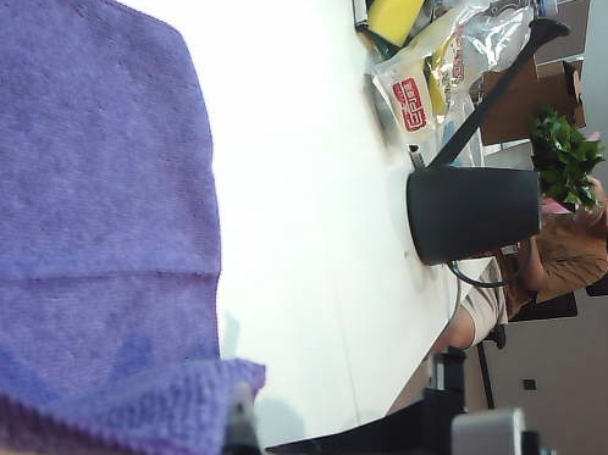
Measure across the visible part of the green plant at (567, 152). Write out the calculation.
Real size ≈ 20.6 cm
Endpoints: (567, 118), (567, 203)
Size in the image = 203 − 118 = 85 px
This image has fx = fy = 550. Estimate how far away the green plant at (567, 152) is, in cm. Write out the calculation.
Distance = focal length × real size ÷ size in the image = 550 × 20.6 ÷ 85 = 133.3 cm
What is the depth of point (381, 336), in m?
0.62
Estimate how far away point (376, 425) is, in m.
0.26
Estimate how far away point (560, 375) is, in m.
3.60
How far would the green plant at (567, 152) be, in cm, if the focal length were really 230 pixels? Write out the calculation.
Distance = focal length × real size ÷ size in the image = 230 × 20.6 ÷ 85 = 55.7 cm
